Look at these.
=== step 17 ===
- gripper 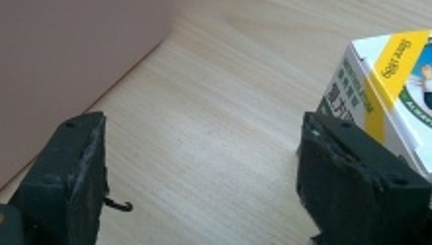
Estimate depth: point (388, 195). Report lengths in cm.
7.4 centimetres

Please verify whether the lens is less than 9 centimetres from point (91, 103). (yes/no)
no

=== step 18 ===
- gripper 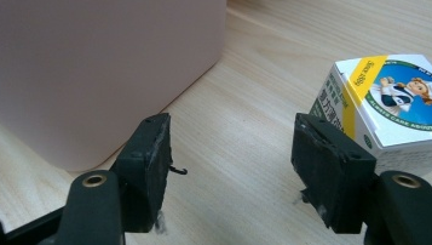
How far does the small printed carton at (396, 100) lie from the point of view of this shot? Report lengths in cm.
10.8 centimetres

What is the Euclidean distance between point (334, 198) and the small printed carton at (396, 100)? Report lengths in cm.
6.0 centimetres

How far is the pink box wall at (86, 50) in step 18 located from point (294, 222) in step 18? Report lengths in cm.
13.2 centimetres

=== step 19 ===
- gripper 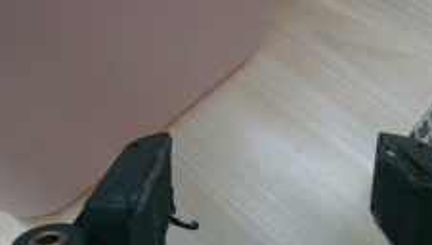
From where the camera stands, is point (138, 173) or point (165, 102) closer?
point (138, 173)

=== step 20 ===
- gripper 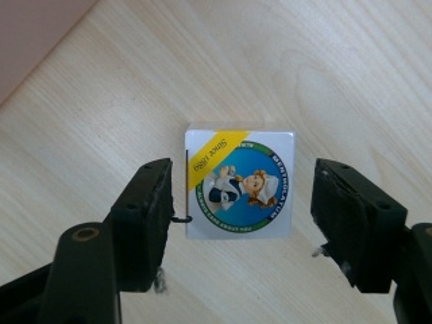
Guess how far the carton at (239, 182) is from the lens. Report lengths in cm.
11.7 centimetres

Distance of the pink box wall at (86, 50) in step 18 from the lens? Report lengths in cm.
10.6 centimetres

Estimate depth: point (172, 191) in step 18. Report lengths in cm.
15.0 centimetres

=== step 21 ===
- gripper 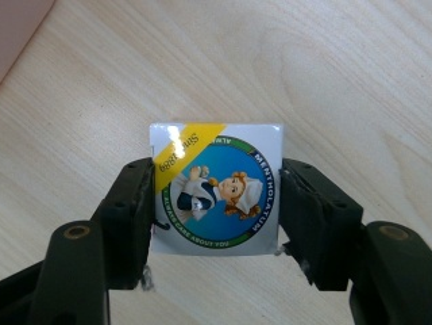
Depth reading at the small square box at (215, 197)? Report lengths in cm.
9.2 centimetres

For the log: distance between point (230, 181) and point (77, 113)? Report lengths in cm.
10.7 centimetres

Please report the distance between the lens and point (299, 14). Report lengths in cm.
15.0 centimetres

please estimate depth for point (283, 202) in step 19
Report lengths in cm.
16.9 centimetres

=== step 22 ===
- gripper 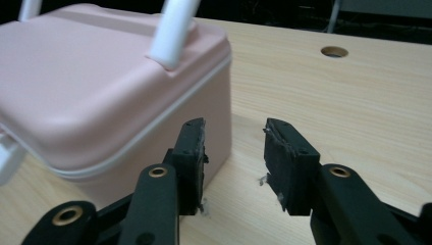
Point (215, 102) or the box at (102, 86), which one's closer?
the box at (102, 86)

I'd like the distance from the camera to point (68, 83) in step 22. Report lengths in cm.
12.9 centimetres

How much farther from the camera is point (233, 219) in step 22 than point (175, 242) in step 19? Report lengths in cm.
5.4 centimetres

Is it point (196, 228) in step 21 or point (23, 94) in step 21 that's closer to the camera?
point (196, 228) in step 21

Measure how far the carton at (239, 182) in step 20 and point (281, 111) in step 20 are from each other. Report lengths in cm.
7.7 centimetres

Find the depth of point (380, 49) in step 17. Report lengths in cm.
12.9 centimetres

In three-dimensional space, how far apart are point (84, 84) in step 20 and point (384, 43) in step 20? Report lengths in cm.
17.7 centimetres

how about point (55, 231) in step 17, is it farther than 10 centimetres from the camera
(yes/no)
no

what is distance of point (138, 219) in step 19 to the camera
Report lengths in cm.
7.3 centimetres

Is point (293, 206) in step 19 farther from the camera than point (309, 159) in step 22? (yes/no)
yes

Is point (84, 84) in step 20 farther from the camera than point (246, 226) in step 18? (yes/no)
yes

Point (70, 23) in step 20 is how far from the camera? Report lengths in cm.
15.4 centimetres

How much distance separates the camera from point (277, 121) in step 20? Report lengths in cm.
17.8 centimetres

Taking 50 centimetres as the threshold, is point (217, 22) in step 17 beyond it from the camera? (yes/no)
no

